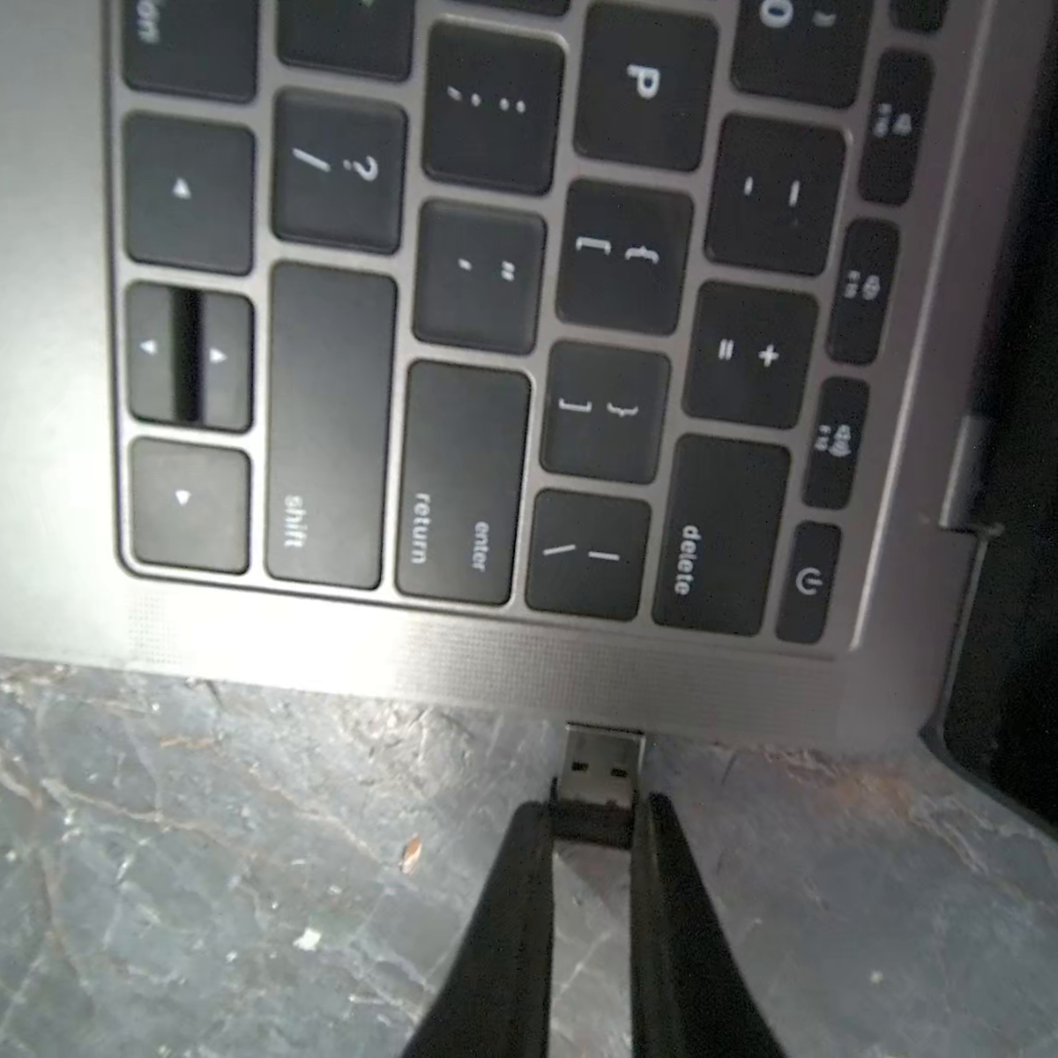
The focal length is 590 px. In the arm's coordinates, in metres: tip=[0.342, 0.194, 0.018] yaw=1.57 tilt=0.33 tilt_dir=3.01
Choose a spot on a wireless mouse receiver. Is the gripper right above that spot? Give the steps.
Wireless mouse receiver: at (604, 767)
Going straight down, the gripper lands at: (593, 846)
Offset right in the picture ≈ 0.001 m
Offset up in the picture ≈ 0.012 m
Picture right, in the arm's axes = (cos(yaw), sin(yaw)) = (cos(1.57), sin(1.57)) = (0.001, 1.000)
Picture up, in the arm's axes = (-sin(yaw), cos(yaw)) = (-1.000, 0.001)
Move = offset right × picture right + offset up × picture up = 0.001 × (0.001, 1.000) + 0.012 × (-1.000, 0.001) = (-0.012, 0.001) m
Goal = tip + move = (0.342, 0.194) + (-0.012, 0.001) = (0.330, 0.195) m
Distance to move = √((-0.012)² + 0.001²) = 0.012 m
Lined up (within 0.02 m)? 0.012 < 0.02, so yes
